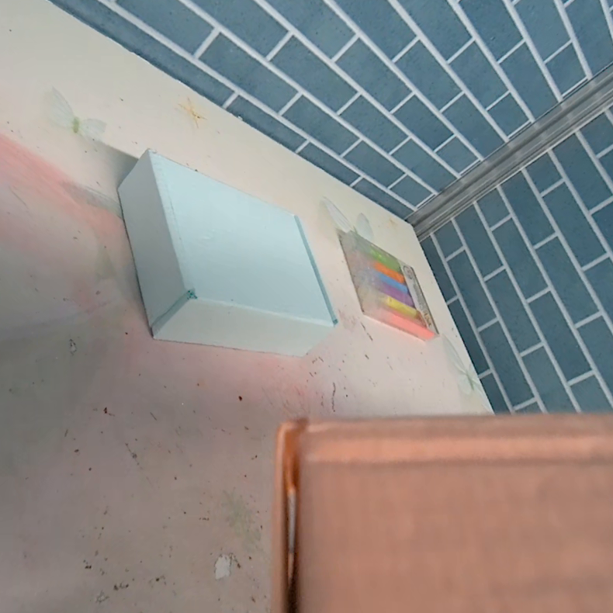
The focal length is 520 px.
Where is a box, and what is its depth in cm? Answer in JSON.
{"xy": [226, 266], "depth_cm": 34.1}
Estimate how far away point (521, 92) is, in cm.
72.3
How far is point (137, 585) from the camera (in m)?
0.247
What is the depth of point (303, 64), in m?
0.571
